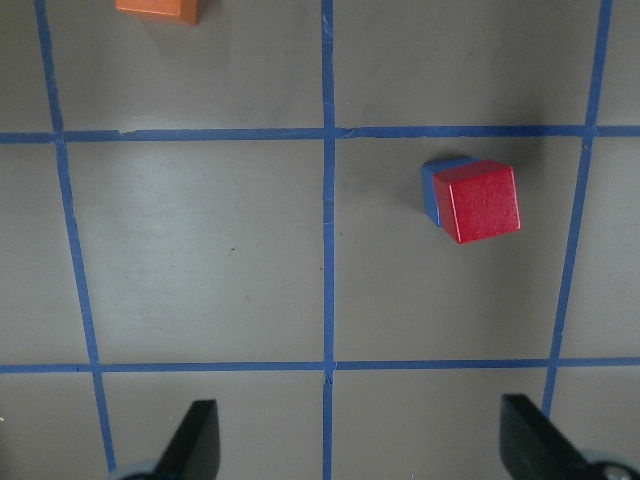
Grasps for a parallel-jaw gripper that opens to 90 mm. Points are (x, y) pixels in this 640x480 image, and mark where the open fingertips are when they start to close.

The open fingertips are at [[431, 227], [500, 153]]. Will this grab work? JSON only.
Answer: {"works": true}

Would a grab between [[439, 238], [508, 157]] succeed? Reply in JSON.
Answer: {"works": true}

